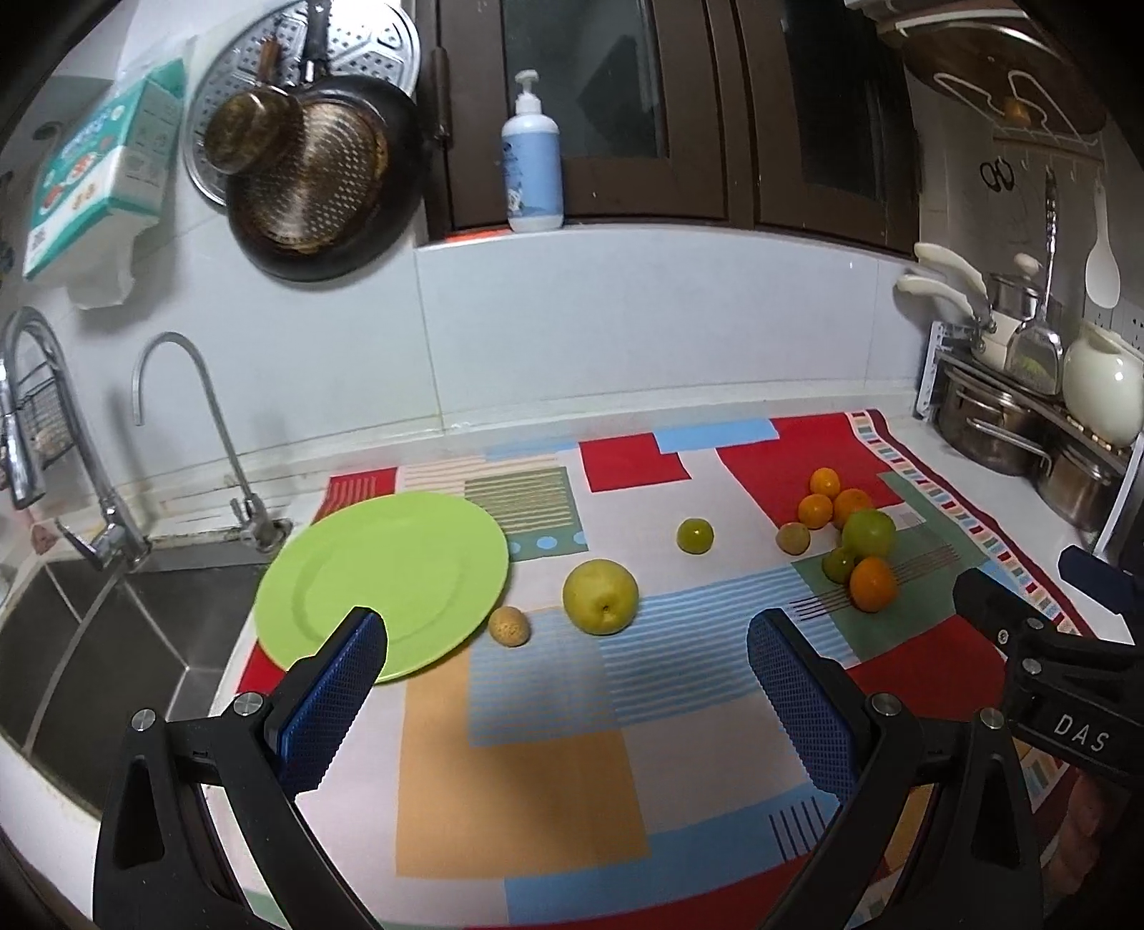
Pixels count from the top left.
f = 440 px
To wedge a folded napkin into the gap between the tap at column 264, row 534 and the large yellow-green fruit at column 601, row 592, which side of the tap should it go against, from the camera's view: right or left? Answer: right
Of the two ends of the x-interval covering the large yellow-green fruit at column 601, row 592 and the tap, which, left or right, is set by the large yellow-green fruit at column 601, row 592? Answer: right
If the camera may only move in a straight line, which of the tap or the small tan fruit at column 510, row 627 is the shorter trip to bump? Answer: the small tan fruit
